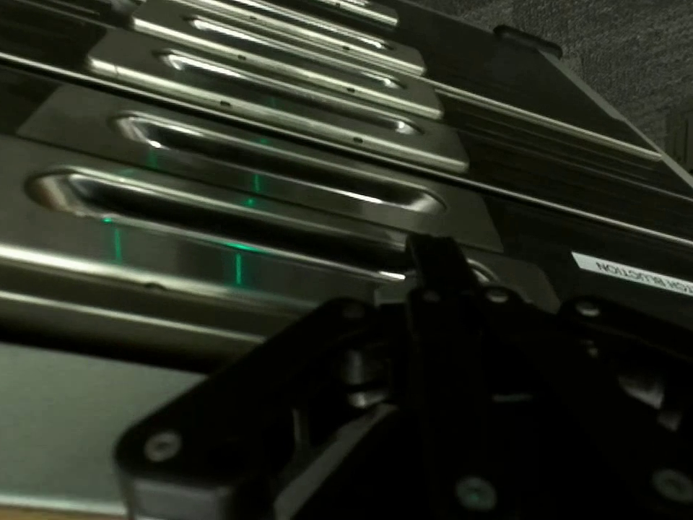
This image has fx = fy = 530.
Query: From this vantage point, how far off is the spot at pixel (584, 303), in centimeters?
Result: The spot at pixel (584, 303) sits about 11.8cm away.
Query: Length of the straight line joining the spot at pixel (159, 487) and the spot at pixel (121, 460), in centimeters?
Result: 0.8cm
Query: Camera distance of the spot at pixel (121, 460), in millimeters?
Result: Depth: 79mm.
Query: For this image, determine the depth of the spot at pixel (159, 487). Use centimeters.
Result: The spot at pixel (159, 487) sits about 7.5cm away.
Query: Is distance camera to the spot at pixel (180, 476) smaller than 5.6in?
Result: Yes
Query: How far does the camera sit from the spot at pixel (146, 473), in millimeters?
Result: 76mm or so.
